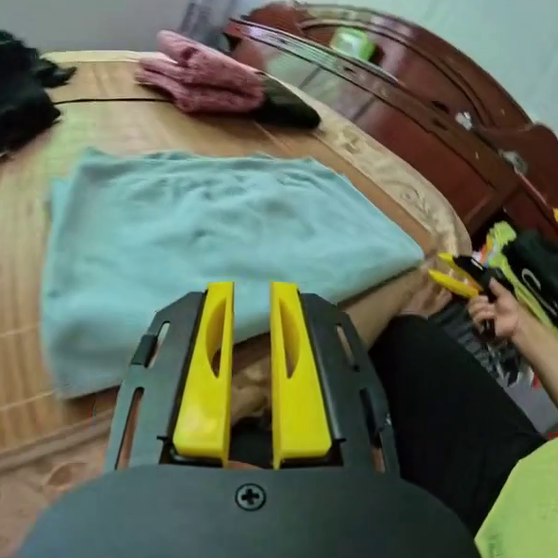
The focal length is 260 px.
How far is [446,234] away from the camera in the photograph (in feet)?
2.34

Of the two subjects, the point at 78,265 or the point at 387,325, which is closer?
the point at 78,265

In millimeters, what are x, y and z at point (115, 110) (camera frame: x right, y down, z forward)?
(-377, -410, 486)

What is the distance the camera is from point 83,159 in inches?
11.02

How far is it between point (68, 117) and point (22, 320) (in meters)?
0.52

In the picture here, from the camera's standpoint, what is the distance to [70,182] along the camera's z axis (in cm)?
24.3

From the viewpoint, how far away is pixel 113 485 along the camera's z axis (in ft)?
0.13

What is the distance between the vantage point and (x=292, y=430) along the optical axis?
0.06m

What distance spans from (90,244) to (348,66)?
1.27m

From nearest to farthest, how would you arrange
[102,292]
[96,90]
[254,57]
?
[102,292] → [96,90] → [254,57]

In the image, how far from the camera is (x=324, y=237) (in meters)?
0.39

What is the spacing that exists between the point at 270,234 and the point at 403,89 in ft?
3.28

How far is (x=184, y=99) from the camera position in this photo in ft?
1.87

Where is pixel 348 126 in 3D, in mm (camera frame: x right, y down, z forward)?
(278, -586, 928)

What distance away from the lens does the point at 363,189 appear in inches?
27.85

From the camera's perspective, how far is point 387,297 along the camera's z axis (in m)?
0.42

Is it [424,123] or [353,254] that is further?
[424,123]

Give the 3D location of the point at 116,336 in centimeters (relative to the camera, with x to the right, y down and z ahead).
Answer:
(-12.3, 4.3, 17.6)

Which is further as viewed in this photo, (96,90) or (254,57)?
(254,57)

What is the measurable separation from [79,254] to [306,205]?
0.35 m

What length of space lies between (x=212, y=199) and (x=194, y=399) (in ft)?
1.08

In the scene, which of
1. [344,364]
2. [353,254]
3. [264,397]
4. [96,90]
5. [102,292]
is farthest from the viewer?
[96,90]

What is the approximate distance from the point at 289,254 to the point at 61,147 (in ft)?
1.47
